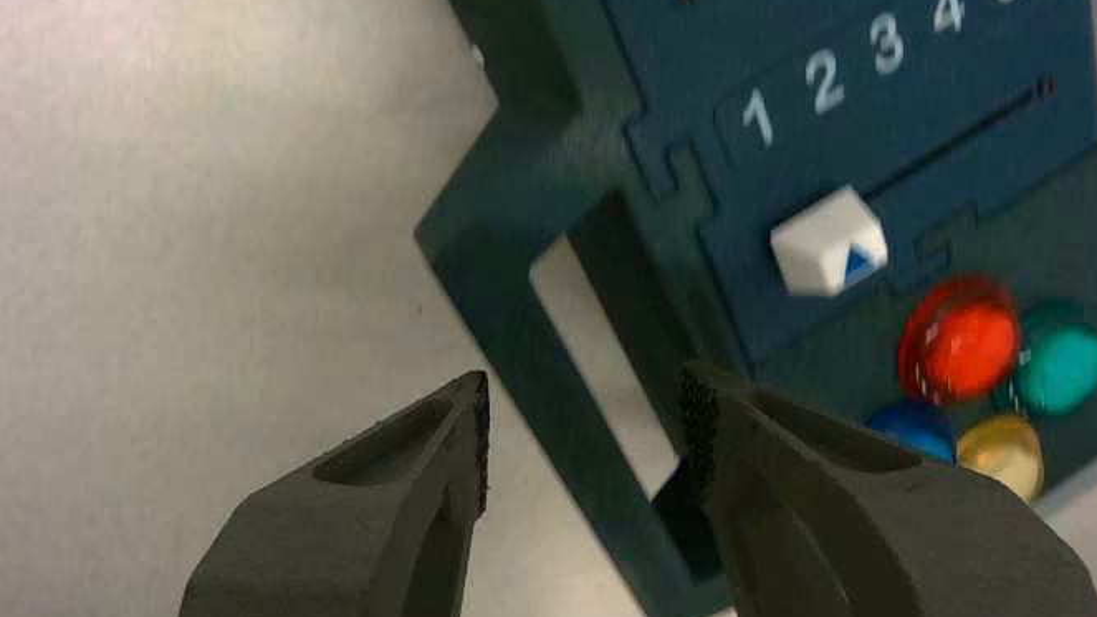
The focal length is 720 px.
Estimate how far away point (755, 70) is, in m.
0.132
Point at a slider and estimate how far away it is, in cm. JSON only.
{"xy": [831, 242], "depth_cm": 13.4}
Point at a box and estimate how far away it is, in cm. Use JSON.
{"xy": [601, 90], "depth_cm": 12.4}
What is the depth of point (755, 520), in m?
0.115
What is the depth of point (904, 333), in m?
0.166
